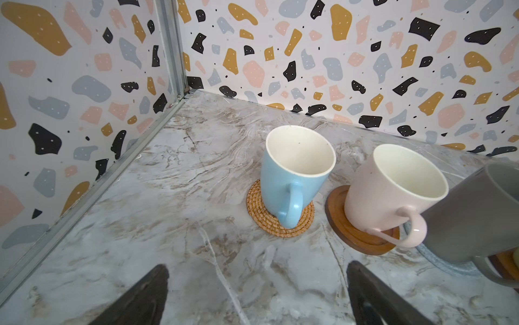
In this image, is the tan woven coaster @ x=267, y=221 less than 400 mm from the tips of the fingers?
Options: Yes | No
Yes
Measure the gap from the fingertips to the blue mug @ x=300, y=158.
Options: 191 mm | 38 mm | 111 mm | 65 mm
191 mm
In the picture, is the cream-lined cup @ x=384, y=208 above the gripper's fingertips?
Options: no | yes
yes
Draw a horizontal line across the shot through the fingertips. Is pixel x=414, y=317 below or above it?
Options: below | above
below
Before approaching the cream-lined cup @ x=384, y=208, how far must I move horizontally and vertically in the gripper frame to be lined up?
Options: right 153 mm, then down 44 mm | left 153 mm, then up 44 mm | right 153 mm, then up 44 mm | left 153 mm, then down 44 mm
right 153 mm, then down 44 mm
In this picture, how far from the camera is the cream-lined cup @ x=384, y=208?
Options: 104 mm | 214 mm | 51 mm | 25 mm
214 mm
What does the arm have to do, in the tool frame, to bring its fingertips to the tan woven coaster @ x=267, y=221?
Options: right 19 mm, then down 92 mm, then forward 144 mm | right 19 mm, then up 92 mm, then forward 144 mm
right 19 mm, then down 92 mm, then forward 144 mm
